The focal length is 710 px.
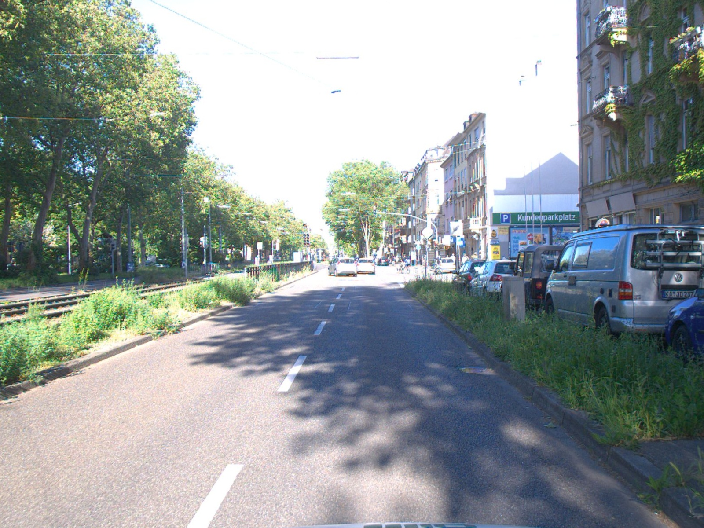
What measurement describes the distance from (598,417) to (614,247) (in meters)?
6.33

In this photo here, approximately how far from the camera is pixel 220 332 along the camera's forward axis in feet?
48.1

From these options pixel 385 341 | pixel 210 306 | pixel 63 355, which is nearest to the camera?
pixel 63 355

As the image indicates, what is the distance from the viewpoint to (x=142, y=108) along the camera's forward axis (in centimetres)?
4447

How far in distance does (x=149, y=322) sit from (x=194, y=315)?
4.17m

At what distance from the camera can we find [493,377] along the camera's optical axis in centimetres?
967

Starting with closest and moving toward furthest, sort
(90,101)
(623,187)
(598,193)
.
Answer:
(623,187) → (598,193) → (90,101)

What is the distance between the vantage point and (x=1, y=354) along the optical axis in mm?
7896

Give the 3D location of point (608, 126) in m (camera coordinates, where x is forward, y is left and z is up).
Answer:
(32.51, -11.90, 6.09)

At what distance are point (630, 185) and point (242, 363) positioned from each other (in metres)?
25.8

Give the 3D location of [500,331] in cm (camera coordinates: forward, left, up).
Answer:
(1186, -251, -108)

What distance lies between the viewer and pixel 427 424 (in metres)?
6.75

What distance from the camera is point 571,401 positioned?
22.7ft

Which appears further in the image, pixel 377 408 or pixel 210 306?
pixel 210 306

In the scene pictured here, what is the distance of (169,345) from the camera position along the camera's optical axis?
12.4 m

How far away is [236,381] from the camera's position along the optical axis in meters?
8.95

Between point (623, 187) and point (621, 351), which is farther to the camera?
point (623, 187)

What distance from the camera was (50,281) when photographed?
47.2 meters

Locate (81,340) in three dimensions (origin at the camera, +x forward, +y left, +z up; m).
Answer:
(10.60, 3.96, -1.06)

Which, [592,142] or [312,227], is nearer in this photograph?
[592,142]

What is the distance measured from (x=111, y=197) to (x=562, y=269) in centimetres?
5649

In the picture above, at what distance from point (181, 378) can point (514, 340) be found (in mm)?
4792

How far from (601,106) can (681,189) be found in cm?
674
